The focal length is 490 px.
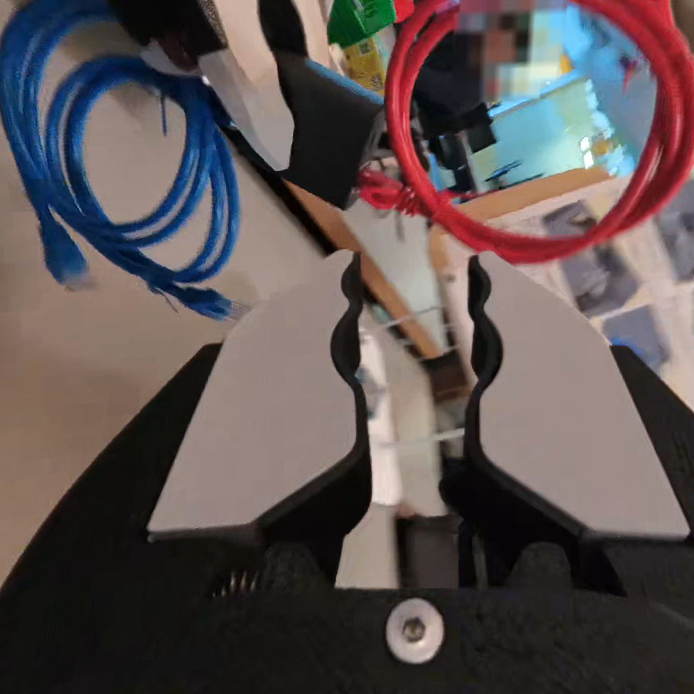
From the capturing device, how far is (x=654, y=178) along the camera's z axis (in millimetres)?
140

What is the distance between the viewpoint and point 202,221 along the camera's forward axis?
1.427ft

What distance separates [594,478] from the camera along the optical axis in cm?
6.7

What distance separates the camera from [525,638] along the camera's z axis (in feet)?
0.167

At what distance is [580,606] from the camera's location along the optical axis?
5.2 cm

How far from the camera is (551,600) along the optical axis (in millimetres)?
53

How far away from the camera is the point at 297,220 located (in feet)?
2.004

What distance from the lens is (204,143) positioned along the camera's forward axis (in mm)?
224
